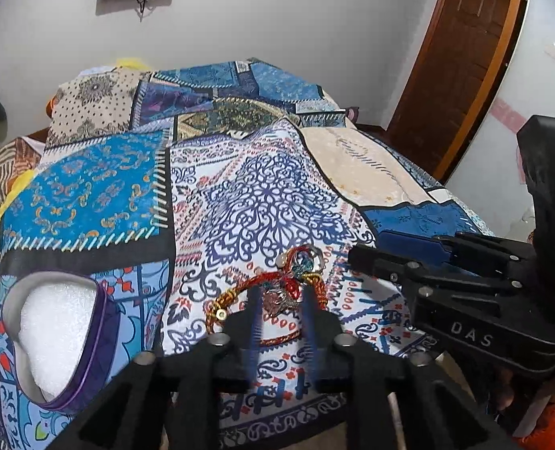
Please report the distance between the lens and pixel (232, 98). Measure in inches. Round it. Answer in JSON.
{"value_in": 18}
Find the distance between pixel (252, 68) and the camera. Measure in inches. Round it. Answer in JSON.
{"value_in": 26}
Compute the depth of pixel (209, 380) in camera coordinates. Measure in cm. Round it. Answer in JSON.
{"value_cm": 6}
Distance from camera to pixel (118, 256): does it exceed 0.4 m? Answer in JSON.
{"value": false}
